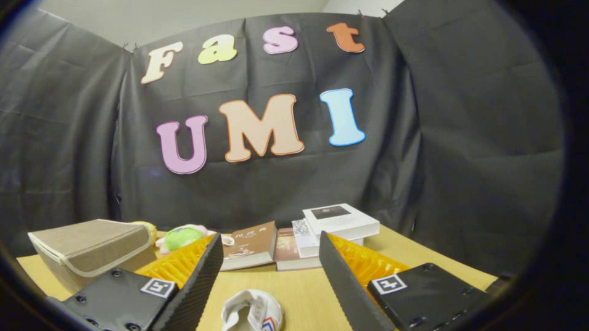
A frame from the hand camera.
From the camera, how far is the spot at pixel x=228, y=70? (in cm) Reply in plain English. The spot at pixel x=228, y=70 lies at roughly 96.8 cm from the camera.
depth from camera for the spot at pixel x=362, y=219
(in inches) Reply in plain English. Relative to the camera, the spot at pixel x=362, y=219 sits at a depth of 19.4 in.
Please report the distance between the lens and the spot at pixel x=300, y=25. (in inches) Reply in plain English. Along the camera's viewing axis, the spot at pixel x=300, y=25 is 38.8 in out.
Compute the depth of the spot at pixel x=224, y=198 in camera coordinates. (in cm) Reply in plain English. In this image, the depth of the spot at pixel x=224, y=198 is roughly 94.0 cm.
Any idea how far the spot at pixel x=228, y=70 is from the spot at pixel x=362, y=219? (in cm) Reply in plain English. The straight-line distance between the spot at pixel x=228, y=70 and the spot at pixel x=362, y=219 is 105.1 cm.
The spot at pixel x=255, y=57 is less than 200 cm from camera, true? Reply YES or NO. YES
